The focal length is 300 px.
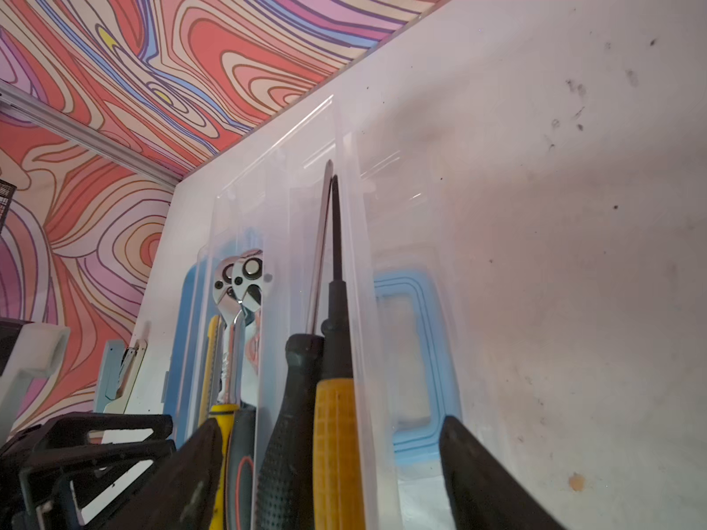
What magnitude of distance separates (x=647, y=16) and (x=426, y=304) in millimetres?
218

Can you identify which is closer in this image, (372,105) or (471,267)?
(471,267)

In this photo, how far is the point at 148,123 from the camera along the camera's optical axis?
0.604 m

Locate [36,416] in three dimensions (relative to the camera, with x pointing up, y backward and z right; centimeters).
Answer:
(-29.5, -55.3, -65.9)

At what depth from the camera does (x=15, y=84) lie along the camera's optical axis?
530mm

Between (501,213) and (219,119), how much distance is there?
56.1cm

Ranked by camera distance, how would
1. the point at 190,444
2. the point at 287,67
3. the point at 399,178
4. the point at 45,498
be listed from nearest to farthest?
the point at 190,444 → the point at 45,498 → the point at 399,178 → the point at 287,67

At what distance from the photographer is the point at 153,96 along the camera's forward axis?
1.752ft

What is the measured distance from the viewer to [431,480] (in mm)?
200

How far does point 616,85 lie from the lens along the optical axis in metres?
0.204

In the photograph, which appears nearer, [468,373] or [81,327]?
[468,373]

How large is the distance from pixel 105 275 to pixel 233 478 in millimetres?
757

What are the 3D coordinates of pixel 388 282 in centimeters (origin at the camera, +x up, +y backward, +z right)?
(-1.4, -26.3, 2.8)

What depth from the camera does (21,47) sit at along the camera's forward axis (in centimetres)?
45.8

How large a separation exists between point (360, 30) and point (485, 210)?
0.309 metres

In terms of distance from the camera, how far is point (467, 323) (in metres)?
0.216

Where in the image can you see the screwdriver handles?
[339,459]

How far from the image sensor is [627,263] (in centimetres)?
17.6
